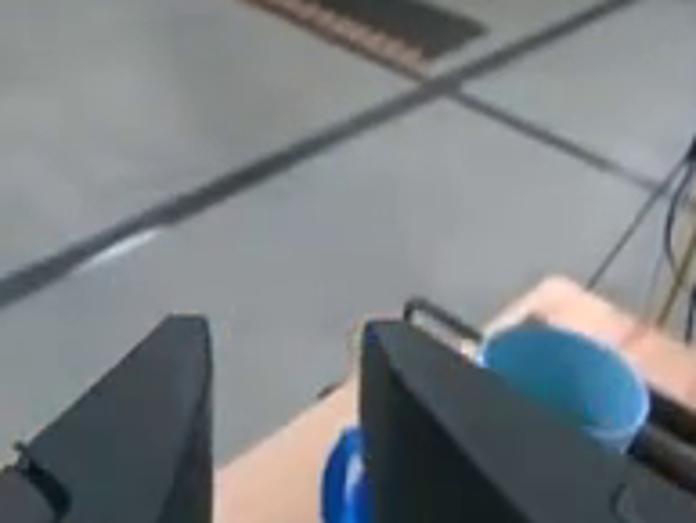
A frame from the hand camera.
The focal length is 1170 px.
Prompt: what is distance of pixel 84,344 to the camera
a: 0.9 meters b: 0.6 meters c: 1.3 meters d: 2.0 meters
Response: d

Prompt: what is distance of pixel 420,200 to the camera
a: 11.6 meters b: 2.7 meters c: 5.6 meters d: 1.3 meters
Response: b

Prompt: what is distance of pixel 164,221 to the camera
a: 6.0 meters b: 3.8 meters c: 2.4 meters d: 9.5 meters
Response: c

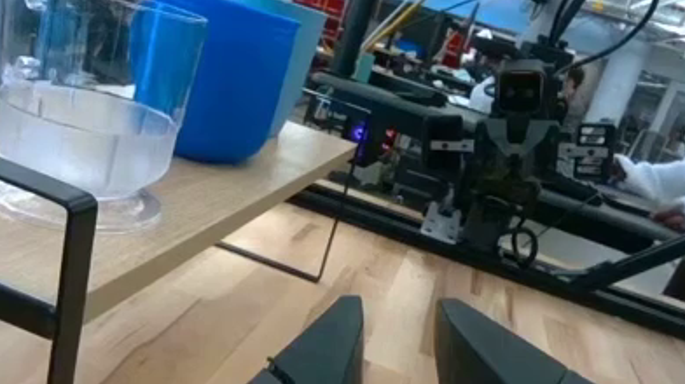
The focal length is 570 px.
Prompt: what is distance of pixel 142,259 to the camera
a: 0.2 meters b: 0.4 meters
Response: a

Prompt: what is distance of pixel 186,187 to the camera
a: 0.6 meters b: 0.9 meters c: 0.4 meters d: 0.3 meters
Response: d

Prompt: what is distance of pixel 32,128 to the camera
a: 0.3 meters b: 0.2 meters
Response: b

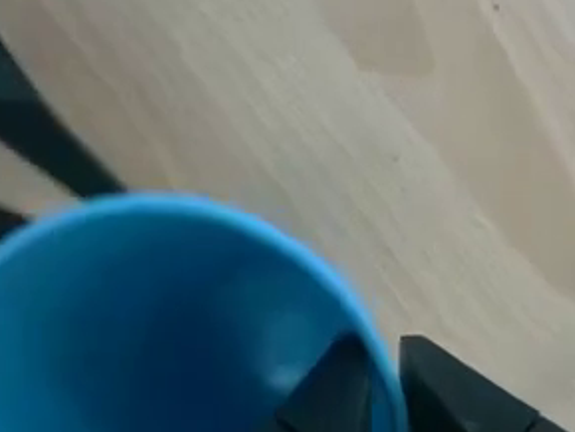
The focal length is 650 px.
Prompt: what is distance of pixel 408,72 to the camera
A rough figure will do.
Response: 0.2 meters

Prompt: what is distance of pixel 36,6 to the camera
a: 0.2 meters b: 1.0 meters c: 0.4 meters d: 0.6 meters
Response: a

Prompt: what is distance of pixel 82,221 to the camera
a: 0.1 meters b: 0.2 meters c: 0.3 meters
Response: a

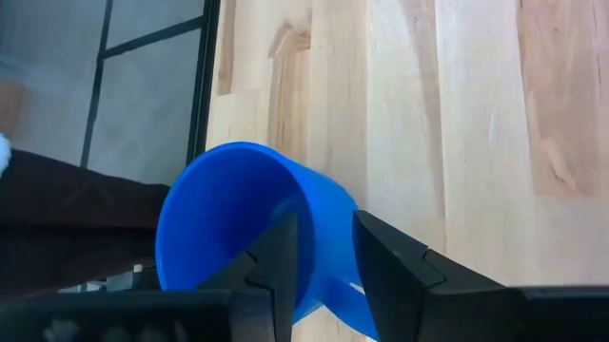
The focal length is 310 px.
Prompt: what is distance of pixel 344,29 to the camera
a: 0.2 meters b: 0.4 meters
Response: a

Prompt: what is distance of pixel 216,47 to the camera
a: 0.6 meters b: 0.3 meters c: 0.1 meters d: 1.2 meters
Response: b

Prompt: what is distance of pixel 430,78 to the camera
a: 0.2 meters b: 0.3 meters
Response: a

